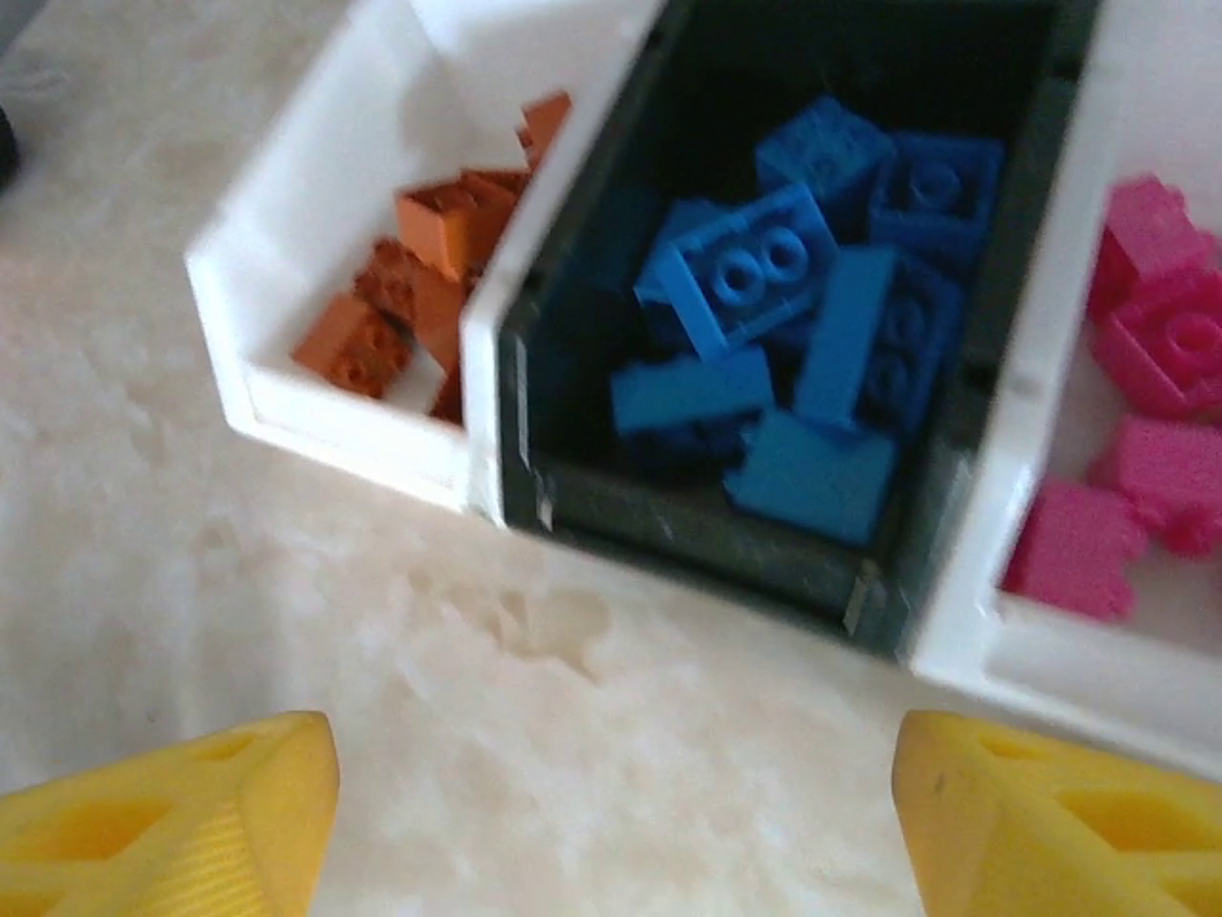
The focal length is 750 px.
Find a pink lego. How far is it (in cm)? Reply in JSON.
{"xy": [1165, 467], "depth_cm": 18.4}
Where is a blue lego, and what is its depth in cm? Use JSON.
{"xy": [745, 272], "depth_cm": 21.7}
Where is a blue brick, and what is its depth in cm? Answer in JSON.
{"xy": [936, 191], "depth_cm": 21.9}
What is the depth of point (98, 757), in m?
0.27
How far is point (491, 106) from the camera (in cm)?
31.5
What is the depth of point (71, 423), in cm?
34.0
